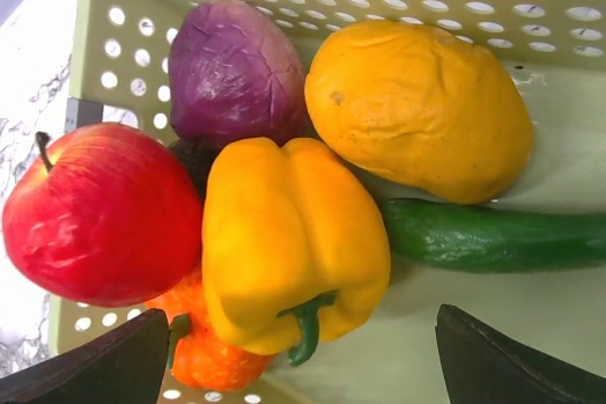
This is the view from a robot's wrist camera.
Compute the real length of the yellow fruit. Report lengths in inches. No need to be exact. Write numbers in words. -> three inches
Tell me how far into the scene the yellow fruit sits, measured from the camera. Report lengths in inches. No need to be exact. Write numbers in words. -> six inches
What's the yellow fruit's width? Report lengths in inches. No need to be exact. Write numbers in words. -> two inches
